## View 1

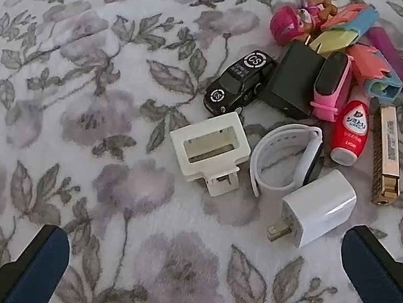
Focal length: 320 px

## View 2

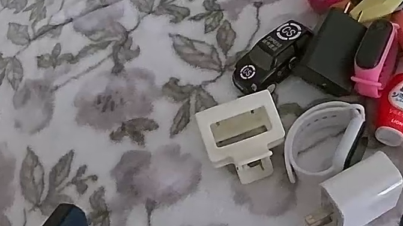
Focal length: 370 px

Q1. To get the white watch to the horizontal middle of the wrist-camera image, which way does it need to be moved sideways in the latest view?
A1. Left

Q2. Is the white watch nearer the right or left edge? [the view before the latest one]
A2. Right

